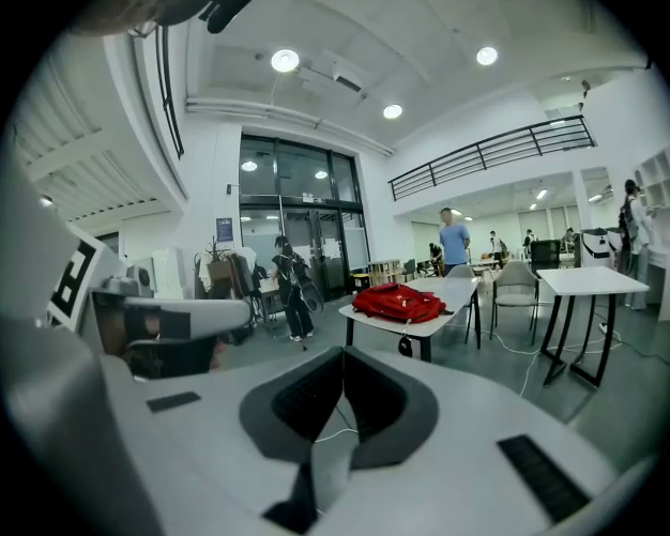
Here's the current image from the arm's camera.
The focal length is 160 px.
Q1. When you look at this photo, can you tell me which of the two, the spot at pixel (278, 125) or the spot at pixel (221, 236), is positioned farther away from the camera that took it?
A1. the spot at pixel (278, 125)

Q2. When you look at this photo, can you tell me which of the two, the spot at pixel (299, 299) or the spot at pixel (391, 312), is positioned farther away from the camera that took it?
A2. the spot at pixel (299, 299)

Q3. When you look at this photo, can you tell me which of the two, the spot at pixel (273, 286) or the spot at pixel (262, 157), is positioned farther away from the camera that took it?
A3. the spot at pixel (262, 157)

Q4. Please determine how far apart the spot at pixel (262, 157) and the spot at pixel (299, 299) are.
A4. about 11.4ft

